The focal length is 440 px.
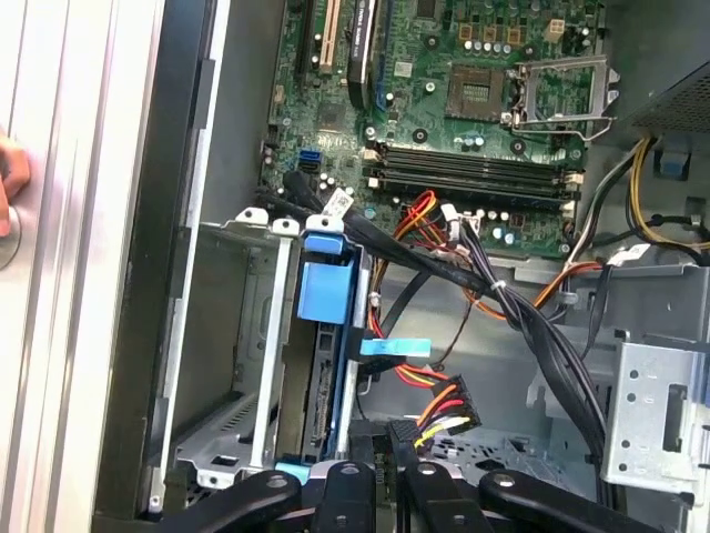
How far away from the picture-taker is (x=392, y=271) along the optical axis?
0.355m

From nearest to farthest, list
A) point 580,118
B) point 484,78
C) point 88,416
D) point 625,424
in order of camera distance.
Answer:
point 625,424
point 580,118
point 484,78
point 88,416

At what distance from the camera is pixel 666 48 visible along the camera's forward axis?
0.256 metres

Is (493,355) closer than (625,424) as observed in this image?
No

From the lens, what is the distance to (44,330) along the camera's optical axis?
37.8 cm

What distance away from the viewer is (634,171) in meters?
0.309

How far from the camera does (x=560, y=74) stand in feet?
1.096

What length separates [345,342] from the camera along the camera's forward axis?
206 millimetres

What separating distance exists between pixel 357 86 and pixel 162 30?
5.02 inches

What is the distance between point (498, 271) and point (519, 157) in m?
0.089

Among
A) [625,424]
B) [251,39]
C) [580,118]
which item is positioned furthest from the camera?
[580,118]

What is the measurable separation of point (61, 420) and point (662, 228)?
517 mm

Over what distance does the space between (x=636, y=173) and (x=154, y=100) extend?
309mm

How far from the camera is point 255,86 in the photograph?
305 millimetres

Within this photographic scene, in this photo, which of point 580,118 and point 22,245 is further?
point 22,245

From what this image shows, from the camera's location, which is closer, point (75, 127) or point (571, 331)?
point (571, 331)

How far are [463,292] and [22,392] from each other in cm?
38.5

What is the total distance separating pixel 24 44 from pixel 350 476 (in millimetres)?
471

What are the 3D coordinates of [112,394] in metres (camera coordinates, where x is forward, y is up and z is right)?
(0.190, -0.054, -0.104)

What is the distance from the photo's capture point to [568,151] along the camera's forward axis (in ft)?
1.090

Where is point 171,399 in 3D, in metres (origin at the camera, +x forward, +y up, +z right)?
(0.194, -0.057, -0.080)

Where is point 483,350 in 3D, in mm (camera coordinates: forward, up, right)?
(350, -63, 104)

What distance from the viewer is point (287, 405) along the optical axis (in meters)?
0.206
